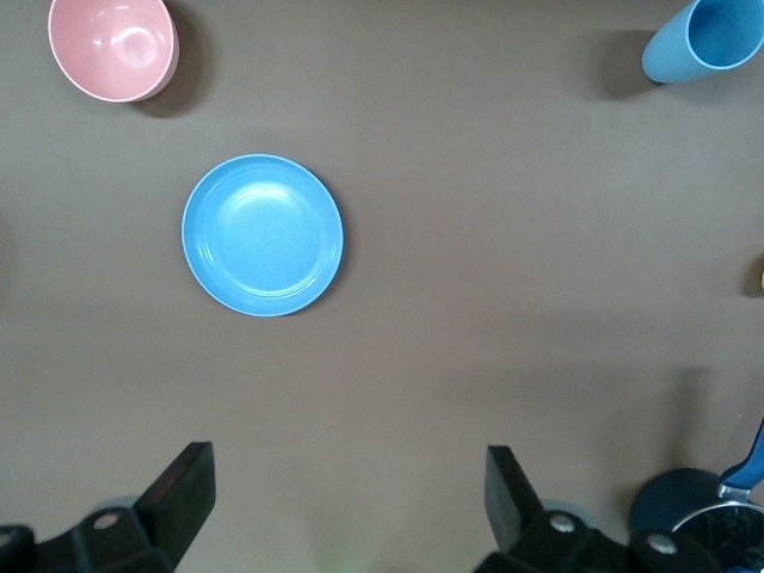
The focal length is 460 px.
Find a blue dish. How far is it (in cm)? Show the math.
Position in the image: (260, 233)
Opposite edges: (182, 235), (343, 235)
Apparent size = 343 − 182 = 161 px
Actual size ≈ 19.9 cm
Distance = focal length × actual size / apparent size = 460 × 19.9 / 161 = 56.9 cm
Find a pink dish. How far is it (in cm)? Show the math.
Position in the image: (115, 47)
Opposite edges: (53, 51), (178, 51)
Apparent size = 178 − 53 = 125 px
Actual size ≈ 13.8 cm
Distance = focal length × actual size / apparent size = 460 × 13.8 / 125 = 50.8 cm
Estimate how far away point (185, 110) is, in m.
0.560
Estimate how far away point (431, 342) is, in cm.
60.8
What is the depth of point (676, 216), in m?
0.572
